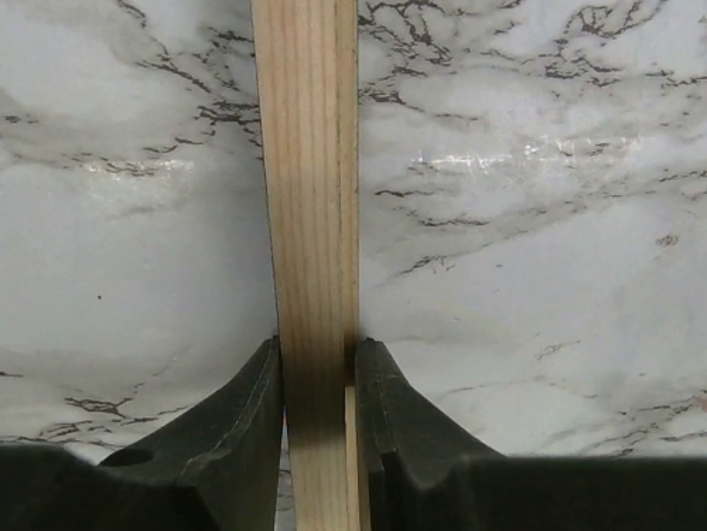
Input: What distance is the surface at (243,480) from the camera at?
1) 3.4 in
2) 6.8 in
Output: 1
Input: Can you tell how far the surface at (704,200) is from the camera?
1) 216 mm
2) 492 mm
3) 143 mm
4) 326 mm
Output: 3
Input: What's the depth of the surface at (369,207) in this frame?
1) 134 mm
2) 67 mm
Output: 1
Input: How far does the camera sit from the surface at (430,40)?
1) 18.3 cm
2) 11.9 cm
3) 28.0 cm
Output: 2
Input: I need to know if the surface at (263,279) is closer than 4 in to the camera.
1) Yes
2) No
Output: 2
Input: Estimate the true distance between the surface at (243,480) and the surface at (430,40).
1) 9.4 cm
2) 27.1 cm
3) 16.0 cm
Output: 1
